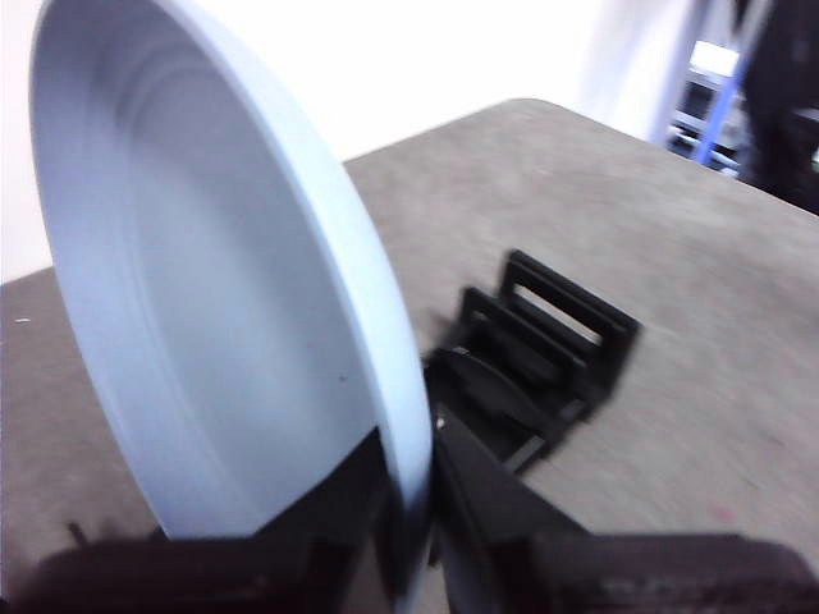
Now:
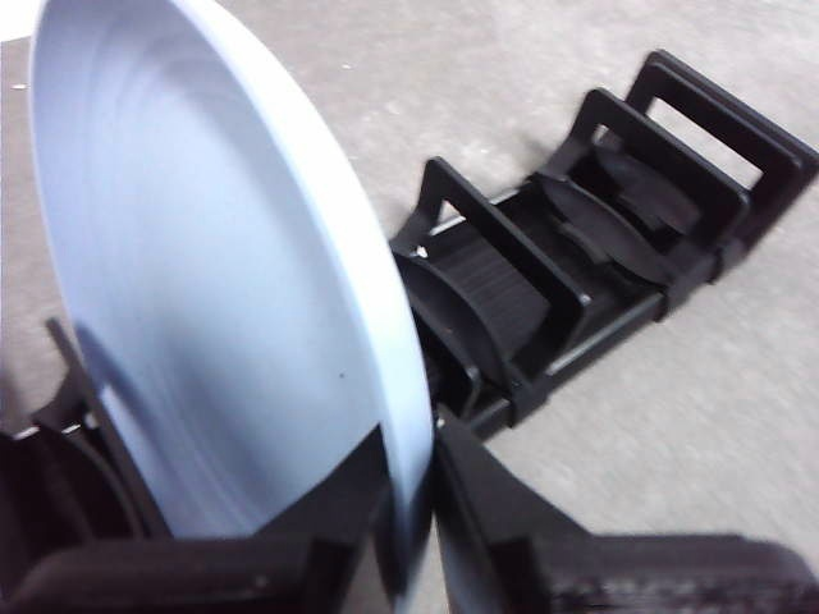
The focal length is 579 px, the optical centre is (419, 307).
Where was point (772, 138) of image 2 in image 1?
[603, 310]
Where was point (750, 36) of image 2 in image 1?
[607, 207]
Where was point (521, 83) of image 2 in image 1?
[426, 270]
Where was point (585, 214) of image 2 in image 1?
[479, 378]
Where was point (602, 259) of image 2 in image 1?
[496, 412]
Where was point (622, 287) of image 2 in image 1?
[512, 436]
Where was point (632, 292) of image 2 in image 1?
[520, 439]
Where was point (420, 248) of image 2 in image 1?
hidden
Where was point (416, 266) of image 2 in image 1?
hidden
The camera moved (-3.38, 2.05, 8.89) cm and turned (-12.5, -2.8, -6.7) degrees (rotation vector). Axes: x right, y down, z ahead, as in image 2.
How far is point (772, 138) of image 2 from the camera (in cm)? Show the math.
Match in image 1: (603, 310)
Lens distortion: small
Corrected for the turn = (603, 310) rotated by (12.5, 2.8, 6.7) degrees = (644, 205)
Disparity in x = 644 - 772 = -128 px
Pixels from centre = 644 - 419 = 225 px
Depth = (focal length · move right - pixels from centre · move ahead) / disparity = (579 · (-3.38) - 225 · 8.89) / (-128) = (-1957.02 - 2000.25) / (-128) = -3957.27 / (-128) = 30.9 cm
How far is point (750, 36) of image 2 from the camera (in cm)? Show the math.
Match in image 1: (607, 207)
Lens distortion: small
Corrected for the turn = (607, 207) rotated by (12.5, 2.8, 6.7) degrees = (671, 94)
Disparity in x = 671 - 750 = -79 px
Pixels from centre = 671 - 419 = 252 px
Depth = (focal length · move right - pixels from centre · move ahead) / disparity = (579 · (-3.38) - 252 · 8.89) / (-79) = (-1957.02 - 2240.28) / (-79) = -4197.3 / (-79) = 53.1 cm
